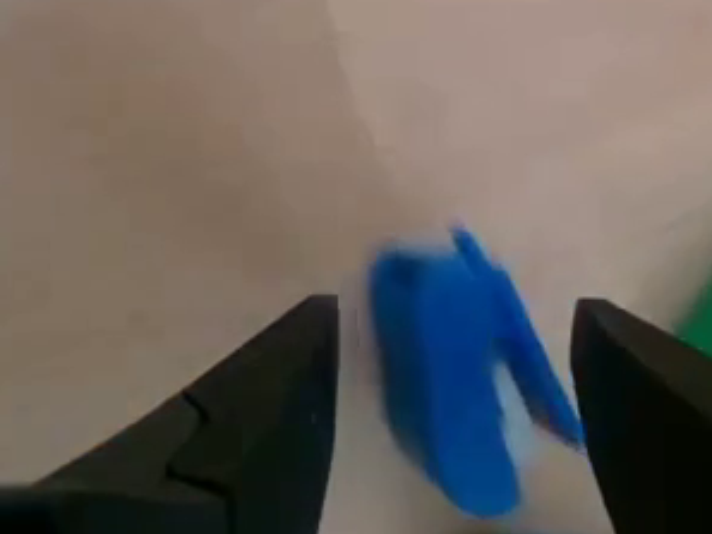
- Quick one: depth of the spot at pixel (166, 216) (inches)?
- 4.2 in.
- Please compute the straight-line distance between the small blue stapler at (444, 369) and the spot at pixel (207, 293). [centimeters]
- 3.6 cm.
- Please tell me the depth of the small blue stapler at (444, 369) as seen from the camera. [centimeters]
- 11.4 cm.
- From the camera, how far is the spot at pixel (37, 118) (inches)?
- 3.9 in.
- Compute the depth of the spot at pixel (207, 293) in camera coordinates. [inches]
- 4.4 in.
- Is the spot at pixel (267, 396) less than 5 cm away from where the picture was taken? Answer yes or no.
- No.
